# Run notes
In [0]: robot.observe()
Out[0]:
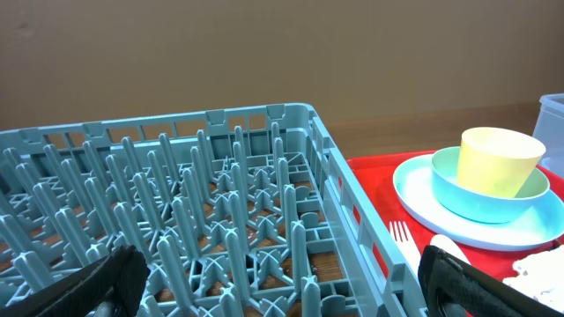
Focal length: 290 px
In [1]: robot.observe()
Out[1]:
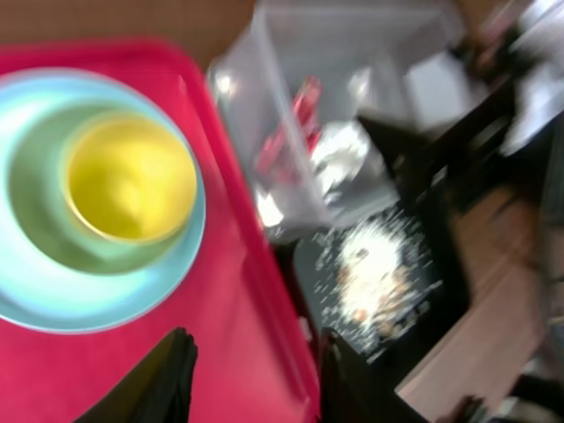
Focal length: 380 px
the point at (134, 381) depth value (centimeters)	6
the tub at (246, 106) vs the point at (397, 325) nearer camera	tub at (246, 106)
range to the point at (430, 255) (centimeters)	53
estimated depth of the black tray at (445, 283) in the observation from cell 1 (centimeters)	53
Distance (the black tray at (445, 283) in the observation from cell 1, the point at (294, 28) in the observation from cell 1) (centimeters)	38
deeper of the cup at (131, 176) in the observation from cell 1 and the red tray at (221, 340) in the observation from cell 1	red tray
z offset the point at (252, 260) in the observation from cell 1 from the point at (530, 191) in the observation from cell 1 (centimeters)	12
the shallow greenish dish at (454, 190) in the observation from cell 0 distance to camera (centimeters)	33
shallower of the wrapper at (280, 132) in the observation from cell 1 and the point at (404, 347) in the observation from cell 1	wrapper at (280, 132) in the observation from cell 1
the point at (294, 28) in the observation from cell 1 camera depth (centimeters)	35
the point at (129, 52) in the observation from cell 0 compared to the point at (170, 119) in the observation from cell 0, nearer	point at (170, 119) in the observation from cell 0
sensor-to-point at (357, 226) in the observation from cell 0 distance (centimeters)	26
